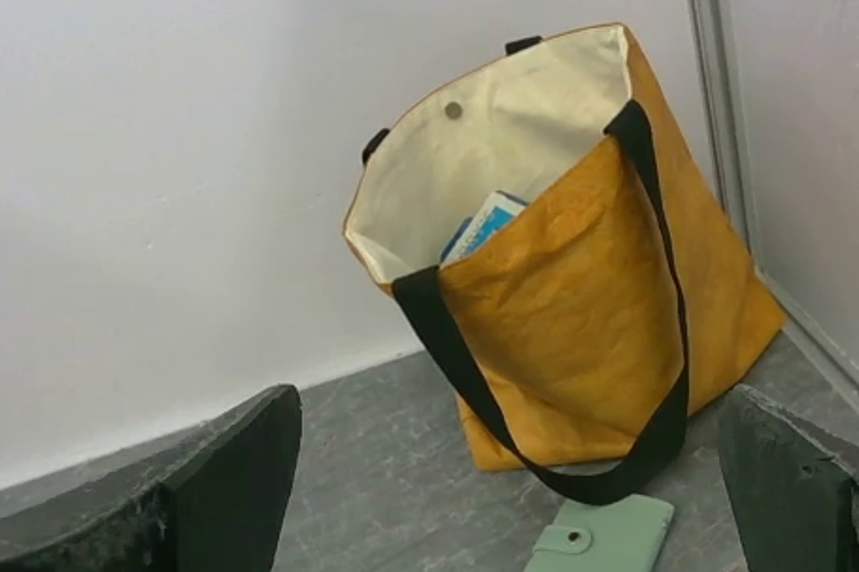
**Which way do you shift the gripper sideways to narrow the gap between it and the card holder at pixel (597, 565)?**
Right

**Imagine sliding the tote bag at pixel (576, 295) to where the card holder at pixel (597, 565) is: how far left/right, up/down and forward/back does it go, by the camera's axes?**
Right: 1.6 centimeters, down: 17.9 centimeters and forward: 2.0 centimeters

